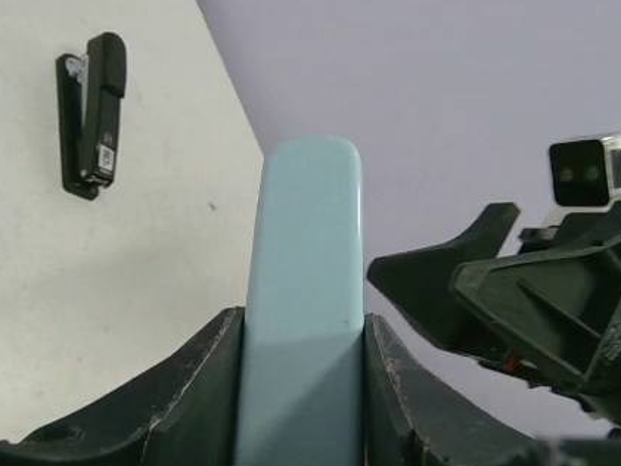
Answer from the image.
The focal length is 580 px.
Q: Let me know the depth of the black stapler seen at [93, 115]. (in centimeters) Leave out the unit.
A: 49.1
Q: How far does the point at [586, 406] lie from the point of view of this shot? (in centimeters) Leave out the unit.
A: 35.5
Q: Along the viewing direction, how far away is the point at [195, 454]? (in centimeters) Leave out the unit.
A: 9.2
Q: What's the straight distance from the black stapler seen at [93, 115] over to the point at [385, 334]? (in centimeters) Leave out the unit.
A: 43.4
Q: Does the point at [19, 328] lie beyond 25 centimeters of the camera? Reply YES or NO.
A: YES
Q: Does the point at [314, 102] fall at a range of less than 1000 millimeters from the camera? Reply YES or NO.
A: YES
